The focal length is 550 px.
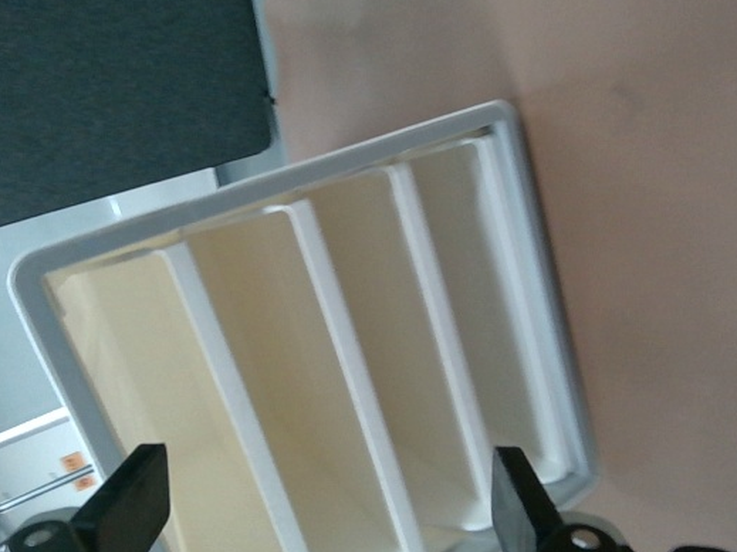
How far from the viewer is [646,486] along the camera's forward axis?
0.361 meters

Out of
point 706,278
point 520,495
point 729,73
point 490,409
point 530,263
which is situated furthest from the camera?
point 490,409

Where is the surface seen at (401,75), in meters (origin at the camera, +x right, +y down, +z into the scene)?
(0.027, -0.164, 0.447)

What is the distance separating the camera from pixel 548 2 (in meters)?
0.298

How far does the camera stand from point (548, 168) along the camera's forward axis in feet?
1.120

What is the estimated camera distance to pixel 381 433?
0.322 meters

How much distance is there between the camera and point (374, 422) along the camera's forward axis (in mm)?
320

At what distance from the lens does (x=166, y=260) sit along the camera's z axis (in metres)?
0.264

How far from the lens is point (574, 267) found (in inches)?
13.84

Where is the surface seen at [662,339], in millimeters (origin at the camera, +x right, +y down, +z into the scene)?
(166, 36, 311)

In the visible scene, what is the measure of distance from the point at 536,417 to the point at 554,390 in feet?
0.105

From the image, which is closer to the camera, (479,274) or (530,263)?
(530,263)

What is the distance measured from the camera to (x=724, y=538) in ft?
1.055

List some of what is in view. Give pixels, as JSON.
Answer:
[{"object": "top drawer", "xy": [127, 363]}]

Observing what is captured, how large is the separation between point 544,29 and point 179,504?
348 mm

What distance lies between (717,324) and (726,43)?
5.28 inches

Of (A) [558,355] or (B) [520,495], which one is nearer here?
(B) [520,495]

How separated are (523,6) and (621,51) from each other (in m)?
0.071
